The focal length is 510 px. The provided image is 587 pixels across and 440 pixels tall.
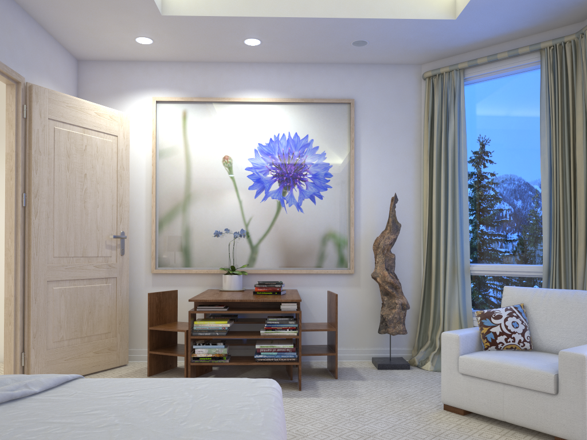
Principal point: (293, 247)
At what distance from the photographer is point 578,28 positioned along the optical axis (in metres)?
3.50

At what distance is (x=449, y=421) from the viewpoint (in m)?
2.73

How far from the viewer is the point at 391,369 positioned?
12.9 feet

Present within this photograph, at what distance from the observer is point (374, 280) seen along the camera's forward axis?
14.0ft

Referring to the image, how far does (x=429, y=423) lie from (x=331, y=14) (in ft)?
8.72

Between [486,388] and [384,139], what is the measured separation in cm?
231

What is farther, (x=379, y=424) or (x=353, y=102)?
(x=353, y=102)

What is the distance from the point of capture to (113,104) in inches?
166

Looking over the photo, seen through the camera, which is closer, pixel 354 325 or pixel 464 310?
pixel 464 310

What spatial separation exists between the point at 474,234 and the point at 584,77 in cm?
133

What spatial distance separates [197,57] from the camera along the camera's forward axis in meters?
4.15

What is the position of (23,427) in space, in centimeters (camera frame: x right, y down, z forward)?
(-59, 40, 112)

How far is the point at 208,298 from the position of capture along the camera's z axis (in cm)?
342

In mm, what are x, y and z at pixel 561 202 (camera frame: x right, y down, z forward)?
(1856, -310, 3516)

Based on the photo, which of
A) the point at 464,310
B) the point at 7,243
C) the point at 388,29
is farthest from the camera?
the point at 464,310

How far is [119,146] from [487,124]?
9.51 ft

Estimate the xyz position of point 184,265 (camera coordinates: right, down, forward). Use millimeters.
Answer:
(-903, 152, 4218)

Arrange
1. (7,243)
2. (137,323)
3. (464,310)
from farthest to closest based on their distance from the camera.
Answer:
(137,323), (464,310), (7,243)

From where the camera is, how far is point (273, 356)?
334 cm

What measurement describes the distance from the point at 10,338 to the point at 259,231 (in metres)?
1.96

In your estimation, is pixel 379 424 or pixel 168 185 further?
pixel 168 185

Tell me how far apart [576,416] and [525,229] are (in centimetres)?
178

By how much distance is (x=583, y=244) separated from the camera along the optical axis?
3.36 metres
